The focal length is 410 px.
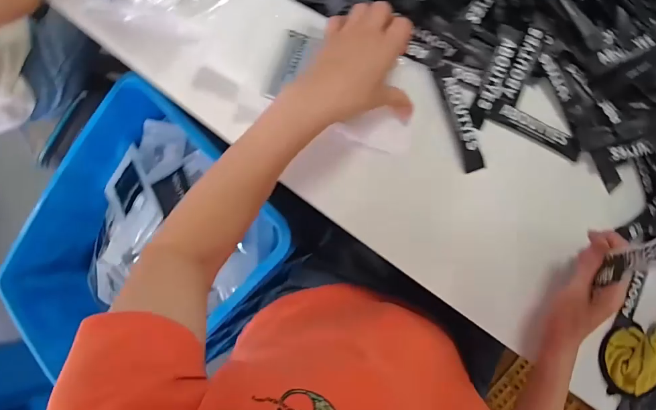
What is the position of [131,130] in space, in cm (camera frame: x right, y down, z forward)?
(-39.0, -14.2, 74.3)

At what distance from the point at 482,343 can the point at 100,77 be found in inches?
38.01

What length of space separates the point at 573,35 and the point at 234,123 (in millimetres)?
425

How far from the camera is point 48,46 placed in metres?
0.684

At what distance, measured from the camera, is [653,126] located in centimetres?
35.9

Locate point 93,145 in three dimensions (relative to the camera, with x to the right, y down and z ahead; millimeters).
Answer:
(-435, -102, 673)

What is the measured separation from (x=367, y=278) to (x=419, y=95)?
25.3 cm

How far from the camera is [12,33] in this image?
63.6 centimetres

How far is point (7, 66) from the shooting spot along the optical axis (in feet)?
2.020

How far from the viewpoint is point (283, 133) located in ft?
1.148

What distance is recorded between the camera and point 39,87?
703 mm

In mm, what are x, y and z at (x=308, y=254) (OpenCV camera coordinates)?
(-28, 75, 617)

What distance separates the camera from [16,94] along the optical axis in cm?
63.8

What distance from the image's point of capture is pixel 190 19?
45.2cm

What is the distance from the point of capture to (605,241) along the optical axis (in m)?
0.328
